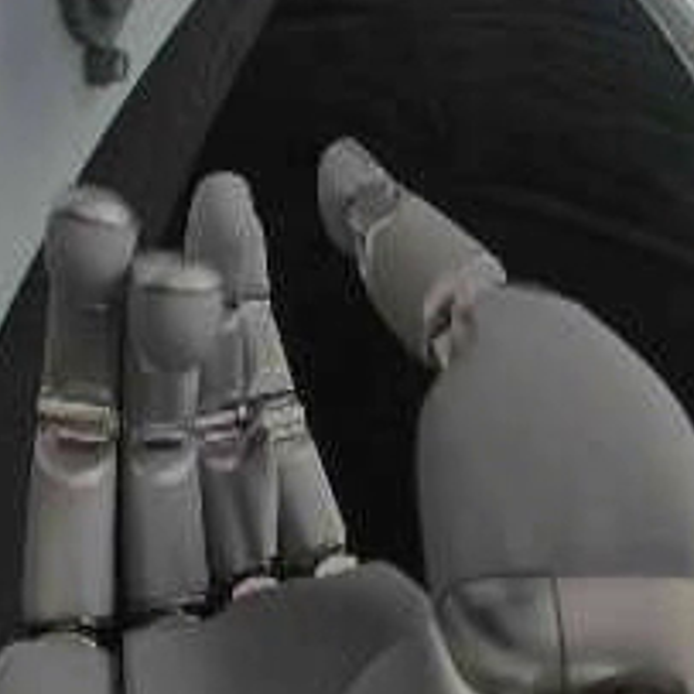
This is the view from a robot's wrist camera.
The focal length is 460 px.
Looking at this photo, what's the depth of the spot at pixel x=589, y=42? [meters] Maybe 1.416 meters.
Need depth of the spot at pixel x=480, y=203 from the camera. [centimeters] I'd estimate 91.8 centimeters.
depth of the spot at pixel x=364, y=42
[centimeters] I'd estimate 112.8 centimeters.
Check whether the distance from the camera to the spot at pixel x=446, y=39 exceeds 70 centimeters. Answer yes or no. yes
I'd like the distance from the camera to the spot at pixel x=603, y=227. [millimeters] It's 957 millimeters away.
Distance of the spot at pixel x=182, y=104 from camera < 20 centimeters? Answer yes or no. no
